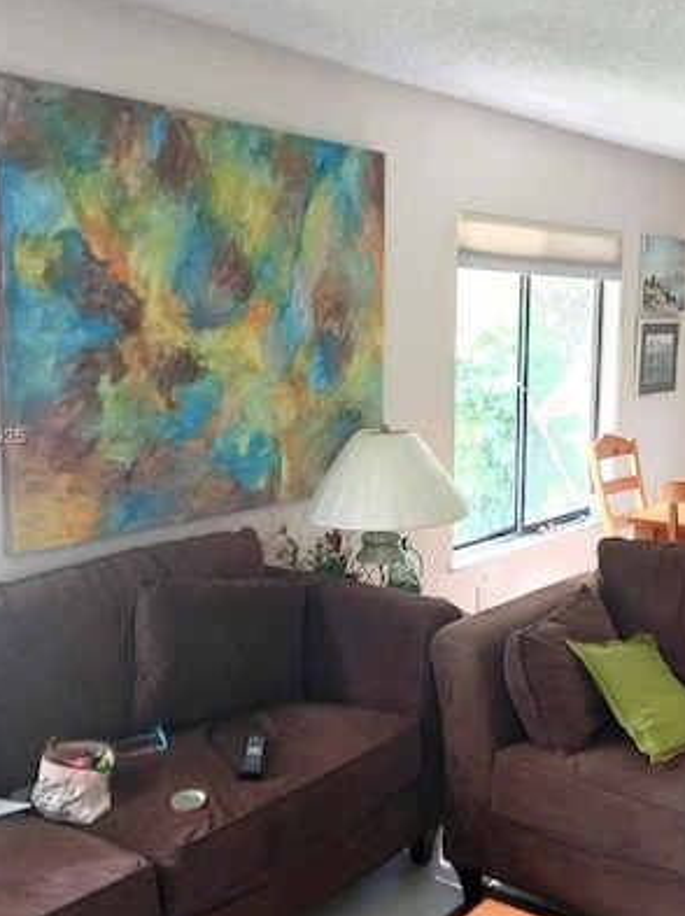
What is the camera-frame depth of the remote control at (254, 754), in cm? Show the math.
Edges: (257, 734), (250, 780)
Actual size across the view: about 11.1 cm
Apparent size = sqrt((257 - 250)^2 + (780 - 734)^2) = 47 px
Focal length: about 1040 px
Depth = focal length * actual size / apparent size = 1040 * 11.1 / 47 = 245.6 cm
